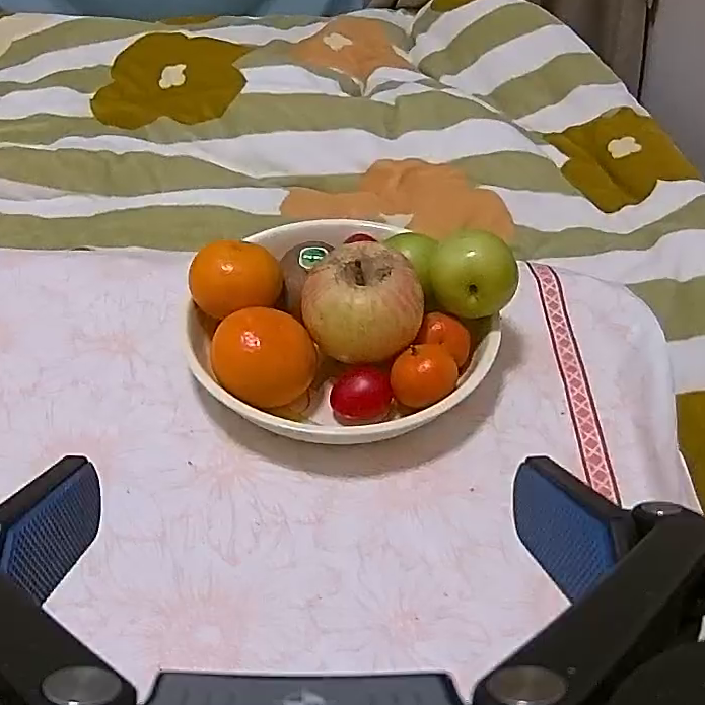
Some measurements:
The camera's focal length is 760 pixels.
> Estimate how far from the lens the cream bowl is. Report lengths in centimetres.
approximately 39.8 cm
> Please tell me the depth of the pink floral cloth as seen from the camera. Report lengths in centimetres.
approximately 47.9 cm
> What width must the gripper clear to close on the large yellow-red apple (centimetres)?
approximately 6.9 cm
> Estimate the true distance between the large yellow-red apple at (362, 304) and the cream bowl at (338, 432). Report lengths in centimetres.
approximately 7.2 cm
